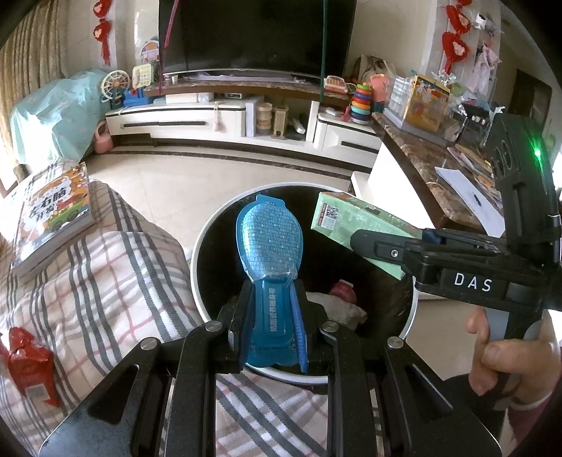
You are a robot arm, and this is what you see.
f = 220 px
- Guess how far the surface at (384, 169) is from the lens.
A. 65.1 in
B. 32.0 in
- B.
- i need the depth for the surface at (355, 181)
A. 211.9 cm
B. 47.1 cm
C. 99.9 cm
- C.
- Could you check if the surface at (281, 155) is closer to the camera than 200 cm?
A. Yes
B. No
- A.
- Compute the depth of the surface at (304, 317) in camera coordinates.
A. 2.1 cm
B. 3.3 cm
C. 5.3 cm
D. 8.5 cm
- D.
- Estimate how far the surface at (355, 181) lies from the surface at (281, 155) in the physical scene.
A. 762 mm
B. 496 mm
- B.
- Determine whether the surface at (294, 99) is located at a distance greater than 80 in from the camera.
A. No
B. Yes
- A.
